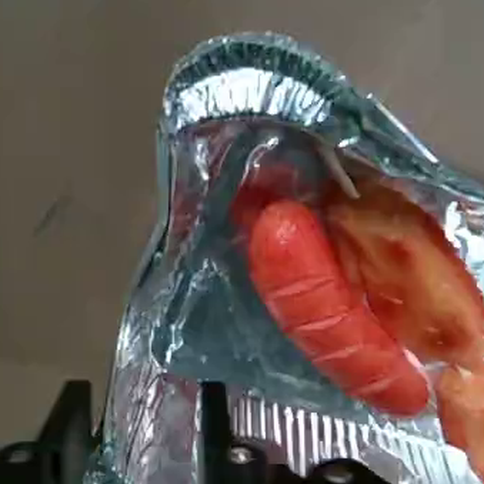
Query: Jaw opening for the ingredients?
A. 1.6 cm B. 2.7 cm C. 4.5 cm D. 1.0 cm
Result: B
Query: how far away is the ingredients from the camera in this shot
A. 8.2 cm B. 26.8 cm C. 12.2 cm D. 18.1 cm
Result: D
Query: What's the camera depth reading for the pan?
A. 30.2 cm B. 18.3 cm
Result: B
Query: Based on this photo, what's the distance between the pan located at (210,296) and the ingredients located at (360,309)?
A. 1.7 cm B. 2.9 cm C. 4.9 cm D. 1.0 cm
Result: C
